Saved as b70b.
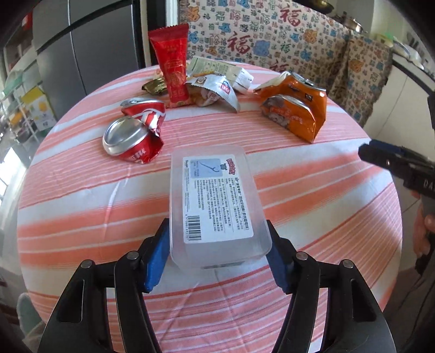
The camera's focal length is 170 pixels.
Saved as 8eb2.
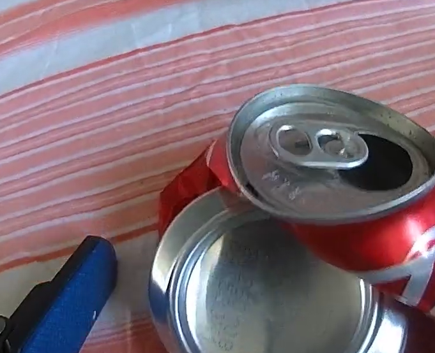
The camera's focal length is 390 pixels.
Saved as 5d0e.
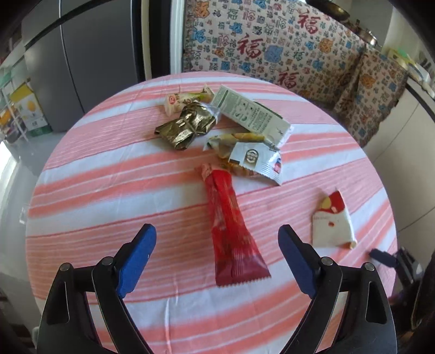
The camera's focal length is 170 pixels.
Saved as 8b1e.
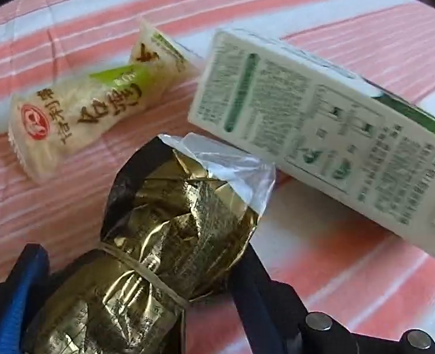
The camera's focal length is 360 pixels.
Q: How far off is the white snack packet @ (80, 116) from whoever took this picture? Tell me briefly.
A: Around 13.7 cm.
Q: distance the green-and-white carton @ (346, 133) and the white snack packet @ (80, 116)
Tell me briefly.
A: 9.9 cm
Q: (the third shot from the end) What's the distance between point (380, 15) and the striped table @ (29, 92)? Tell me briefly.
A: Close to 16.1 cm.
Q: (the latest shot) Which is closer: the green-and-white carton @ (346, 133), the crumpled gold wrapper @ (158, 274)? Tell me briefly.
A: The crumpled gold wrapper is in front.
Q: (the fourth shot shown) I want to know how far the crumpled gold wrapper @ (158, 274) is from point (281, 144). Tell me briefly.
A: Approximately 5.8 cm.
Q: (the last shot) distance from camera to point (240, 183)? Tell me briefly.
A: Estimated at 9.8 cm.
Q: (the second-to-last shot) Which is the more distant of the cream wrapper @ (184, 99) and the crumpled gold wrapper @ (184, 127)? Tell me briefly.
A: My answer is the cream wrapper.
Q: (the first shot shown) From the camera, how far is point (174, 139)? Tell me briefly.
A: I'd say 18.1 cm.
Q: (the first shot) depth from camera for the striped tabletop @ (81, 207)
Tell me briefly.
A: 12.7 cm.
